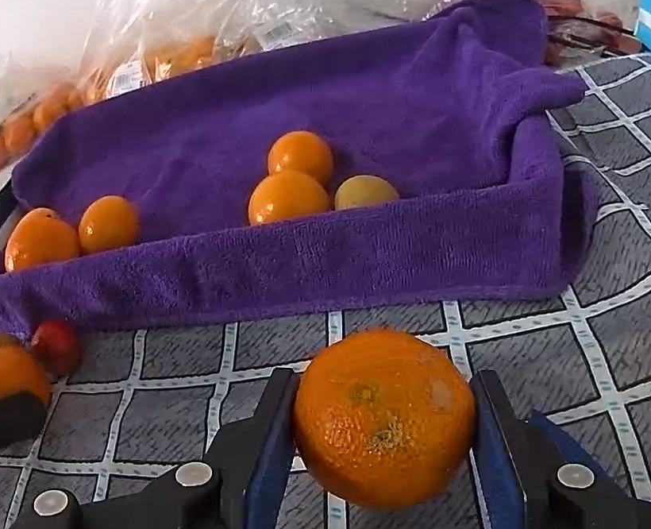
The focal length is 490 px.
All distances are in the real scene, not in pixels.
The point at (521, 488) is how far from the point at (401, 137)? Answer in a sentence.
The distance separating the point at (401, 137) and the point at (521, 488) is roughly 8.3 inches.

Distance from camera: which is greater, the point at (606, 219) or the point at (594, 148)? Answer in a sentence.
Comparing how far the point at (606, 219) and the point at (594, 148) are from the camera, the farther is the point at (594, 148).

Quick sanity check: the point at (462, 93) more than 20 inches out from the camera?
No.

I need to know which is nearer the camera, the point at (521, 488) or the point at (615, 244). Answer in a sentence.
Between the point at (521, 488) and the point at (615, 244), the one closer to the camera is the point at (521, 488).

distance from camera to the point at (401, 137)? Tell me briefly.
The depth of the point at (401, 137) is 9.9 inches.

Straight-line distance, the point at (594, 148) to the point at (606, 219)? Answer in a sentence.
The Euclidean distance from the point at (594, 148) to the point at (606, 219) measures 2.7 inches.

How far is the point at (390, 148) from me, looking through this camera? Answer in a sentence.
Looking through the camera, the point at (390, 148) is about 9.7 inches away.

